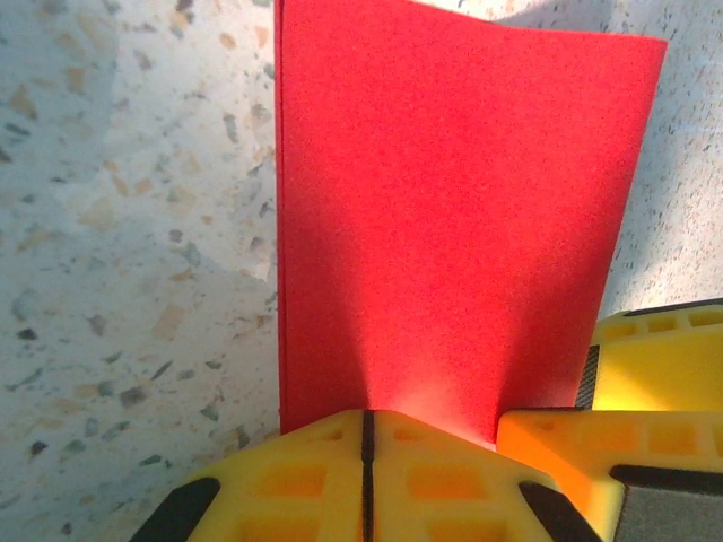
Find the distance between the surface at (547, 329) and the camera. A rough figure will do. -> 115 mm
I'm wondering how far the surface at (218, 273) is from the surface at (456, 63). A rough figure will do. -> 55 mm
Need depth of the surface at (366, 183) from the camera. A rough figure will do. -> 74 mm
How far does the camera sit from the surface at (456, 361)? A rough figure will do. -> 102 mm
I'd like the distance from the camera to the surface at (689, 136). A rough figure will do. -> 169 mm
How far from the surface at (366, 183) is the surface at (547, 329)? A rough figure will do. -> 70 mm
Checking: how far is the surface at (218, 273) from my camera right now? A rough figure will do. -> 63 mm
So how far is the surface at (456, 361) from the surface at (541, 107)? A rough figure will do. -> 58 mm
